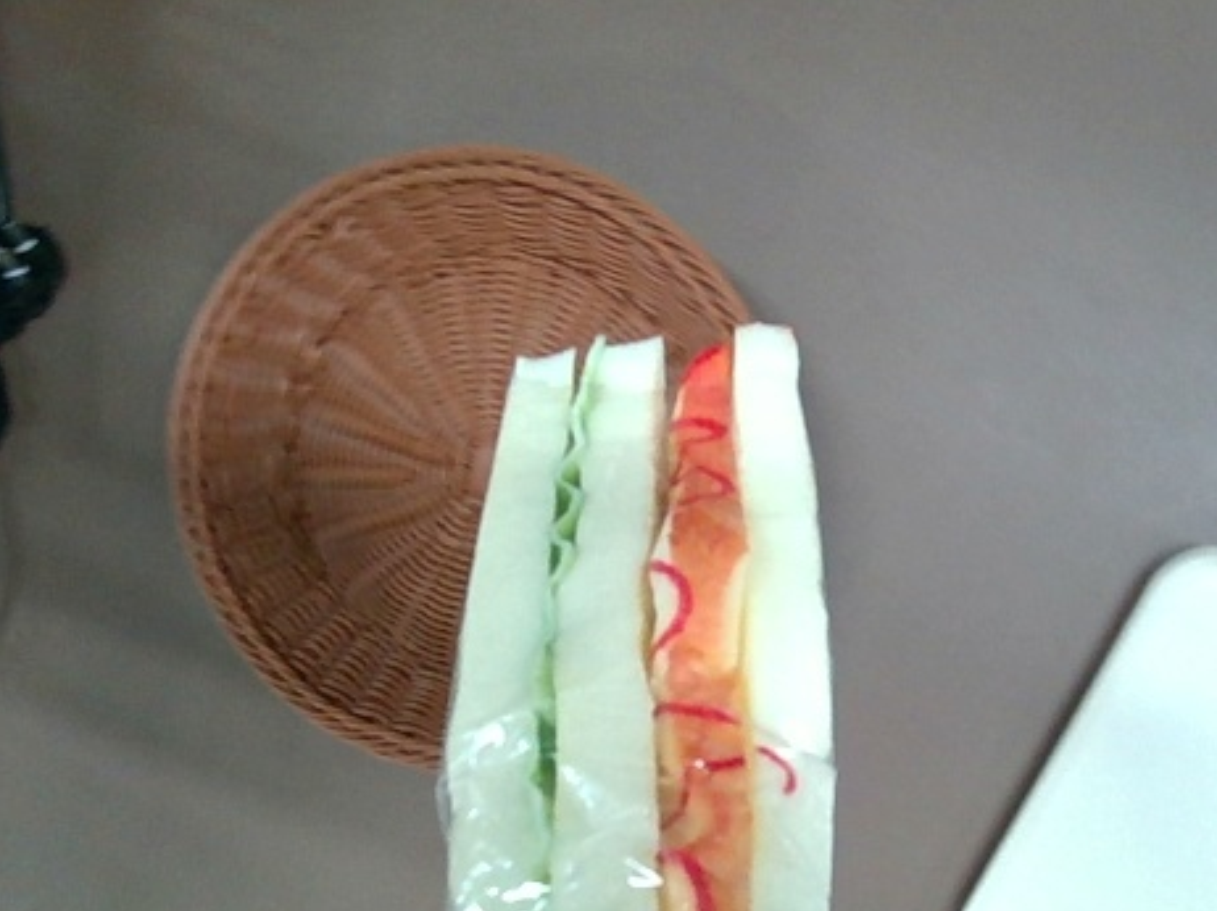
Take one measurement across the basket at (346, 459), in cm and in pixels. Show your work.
Actual span ≈ 27.8 cm
Edges: (239, 646), (574, 167)
Apparent span = √((574 - 239)² + (646 - 167)²) = 585 px
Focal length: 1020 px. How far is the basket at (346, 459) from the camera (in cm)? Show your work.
Depth = focal length · actual span / apparent span = 1020 · 27.8 / 585 = 48.5 cm
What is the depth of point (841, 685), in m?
0.54
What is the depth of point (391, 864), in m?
0.57
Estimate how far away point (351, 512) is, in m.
0.52
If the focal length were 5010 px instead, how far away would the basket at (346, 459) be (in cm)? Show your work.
Depth = focal length · actual span / apparent span = 5010 · 27.8 / 585 = 238.1 cm
